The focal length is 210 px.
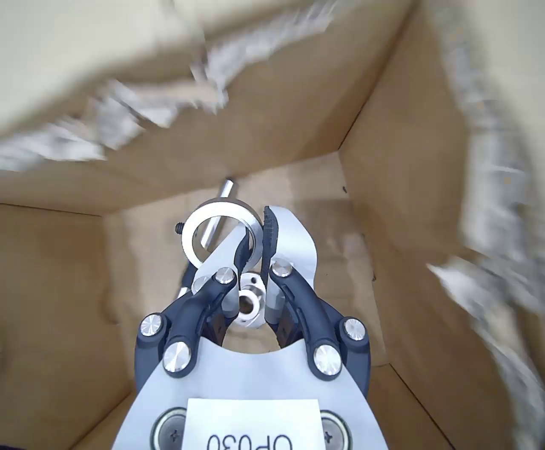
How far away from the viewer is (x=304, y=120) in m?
0.146

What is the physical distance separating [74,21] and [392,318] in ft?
0.920

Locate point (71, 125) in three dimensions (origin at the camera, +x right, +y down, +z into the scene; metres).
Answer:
(-0.093, -0.045, 0.094)

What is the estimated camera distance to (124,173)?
0.158 metres

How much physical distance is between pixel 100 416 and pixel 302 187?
1.009 ft

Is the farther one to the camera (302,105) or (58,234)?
(58,234)

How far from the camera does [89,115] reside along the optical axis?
9.3 cm

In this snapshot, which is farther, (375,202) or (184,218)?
(184,218)

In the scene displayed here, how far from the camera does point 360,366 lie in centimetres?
6.6

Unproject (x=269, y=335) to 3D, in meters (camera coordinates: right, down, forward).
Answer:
(0.008, 0.124, 0.208)

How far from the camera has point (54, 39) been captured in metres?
0.078

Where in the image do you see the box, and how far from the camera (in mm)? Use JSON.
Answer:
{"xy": [405, 191], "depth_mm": 122}

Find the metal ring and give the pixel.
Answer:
(221, 208)

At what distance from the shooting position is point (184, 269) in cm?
22.8

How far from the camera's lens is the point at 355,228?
0.206 meters

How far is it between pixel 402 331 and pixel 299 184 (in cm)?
16.1

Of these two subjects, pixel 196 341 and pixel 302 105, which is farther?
pixel 302 105

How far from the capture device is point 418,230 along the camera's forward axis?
117 mm

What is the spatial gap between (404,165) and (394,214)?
37 millimetres
